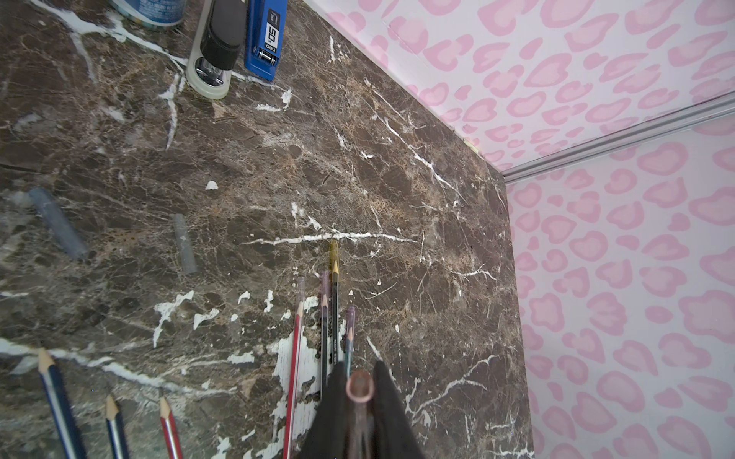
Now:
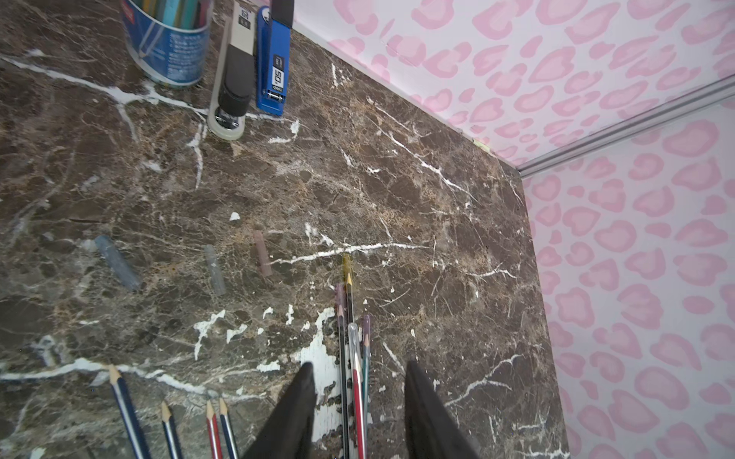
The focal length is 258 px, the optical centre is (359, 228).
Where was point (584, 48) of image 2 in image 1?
[580, 57]
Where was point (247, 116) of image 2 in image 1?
[233, 75]
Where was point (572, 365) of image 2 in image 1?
[541, 367]
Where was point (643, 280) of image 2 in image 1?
[611, 289]
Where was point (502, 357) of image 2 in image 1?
[480, 357]
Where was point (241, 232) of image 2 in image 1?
[219, 204]
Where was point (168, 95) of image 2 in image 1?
[138, 34]
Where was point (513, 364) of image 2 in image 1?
[489, 364]
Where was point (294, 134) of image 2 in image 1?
[285, 104]
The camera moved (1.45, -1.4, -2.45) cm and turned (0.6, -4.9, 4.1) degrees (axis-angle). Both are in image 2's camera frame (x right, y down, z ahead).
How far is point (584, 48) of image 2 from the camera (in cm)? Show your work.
In image 1: (580, 57)
Lens distortion: small, but non-square pixels can throw off triangulation
Depth ≈ 45.3 cm
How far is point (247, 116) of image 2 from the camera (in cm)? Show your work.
In image 1: (233, 75)
Lens distortion: small, but non-square pixels can throw off triangulation
Depth ≈ 31.2 cm
